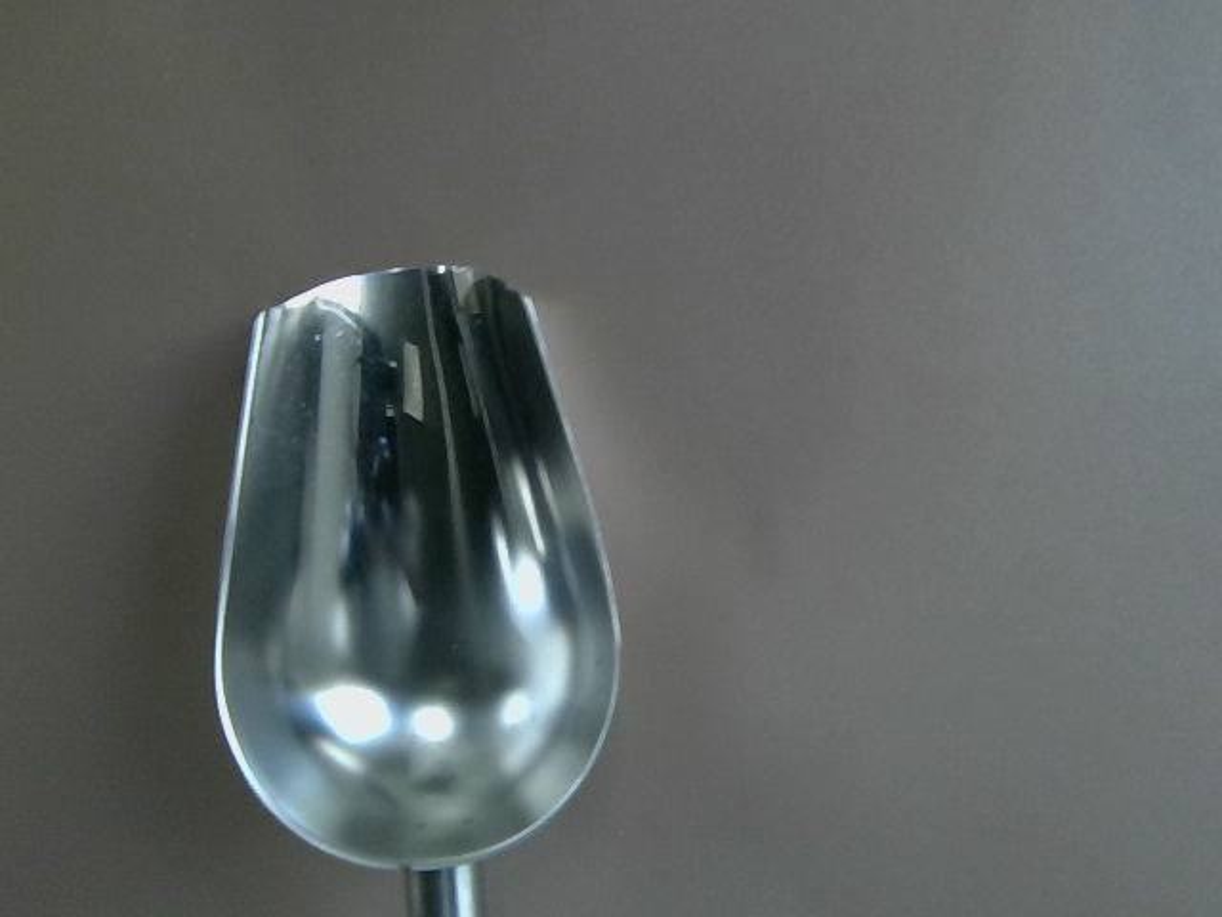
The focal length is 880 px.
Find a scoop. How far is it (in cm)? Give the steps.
Pixel: (417, 631)
Edges: (222, 592), (611, 592)
Apparent span = 611 − 222 = 389 px
True span ≈ 10.5 cm
Distance from the camera = focal length × true span / apparent span = 880 × 10.5 / 389 = 23.8 cm
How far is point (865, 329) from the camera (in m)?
0.24
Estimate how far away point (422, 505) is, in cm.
23.2
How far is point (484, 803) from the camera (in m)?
0.24
